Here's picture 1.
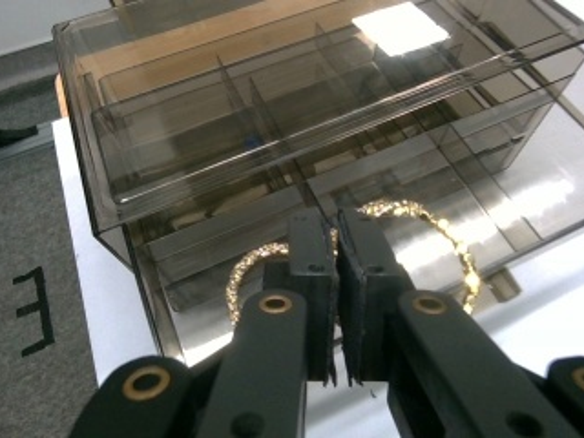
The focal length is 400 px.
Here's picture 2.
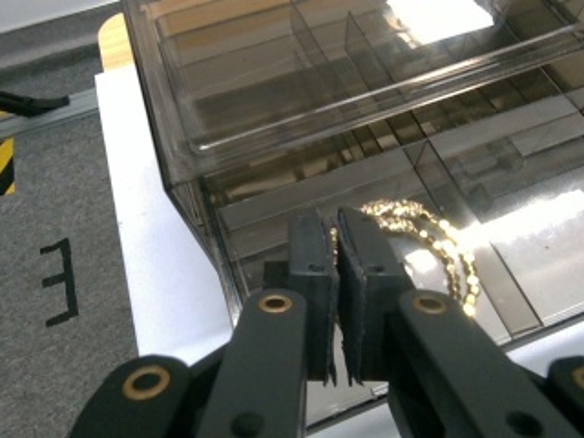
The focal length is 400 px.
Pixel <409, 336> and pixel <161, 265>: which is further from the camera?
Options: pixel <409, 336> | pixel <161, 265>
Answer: pixel <161, 265>
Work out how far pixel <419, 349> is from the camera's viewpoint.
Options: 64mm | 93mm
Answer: 64mm
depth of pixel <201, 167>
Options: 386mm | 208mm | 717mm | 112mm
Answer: 112mm
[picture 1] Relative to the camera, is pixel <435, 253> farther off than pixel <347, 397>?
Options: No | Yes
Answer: Yes
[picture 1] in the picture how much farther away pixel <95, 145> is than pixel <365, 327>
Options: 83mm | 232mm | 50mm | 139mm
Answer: 83mm
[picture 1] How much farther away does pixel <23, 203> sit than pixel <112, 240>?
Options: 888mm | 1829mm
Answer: 888mm
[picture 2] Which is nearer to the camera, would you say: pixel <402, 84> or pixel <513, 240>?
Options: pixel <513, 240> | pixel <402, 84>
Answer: pixel <402, 84>
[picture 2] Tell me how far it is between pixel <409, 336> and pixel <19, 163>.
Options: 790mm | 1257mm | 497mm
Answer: 1257mm
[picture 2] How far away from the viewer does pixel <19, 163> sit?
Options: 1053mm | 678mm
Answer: 1053mm
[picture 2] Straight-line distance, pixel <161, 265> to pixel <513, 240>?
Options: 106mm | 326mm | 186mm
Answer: 186mm
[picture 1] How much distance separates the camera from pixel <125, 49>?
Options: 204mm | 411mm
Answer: 204mm
